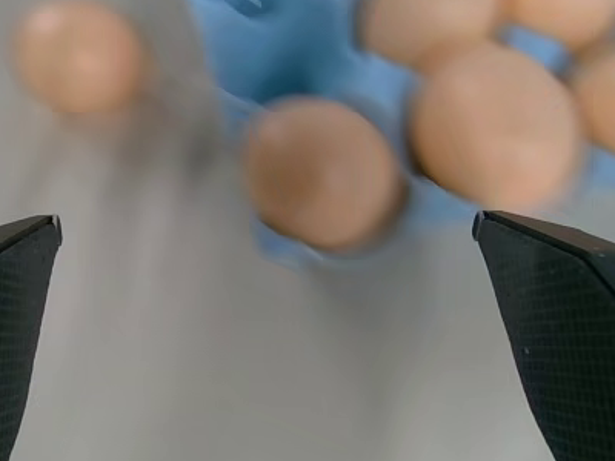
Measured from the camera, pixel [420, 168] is 170 millimetres away.
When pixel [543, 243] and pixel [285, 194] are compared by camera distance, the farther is pixel [285, 194].
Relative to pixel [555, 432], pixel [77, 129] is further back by 130 millimetres.
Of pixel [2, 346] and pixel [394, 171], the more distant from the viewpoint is pixel [394, 171].
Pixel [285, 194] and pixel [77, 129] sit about 103 millimetres from each other.
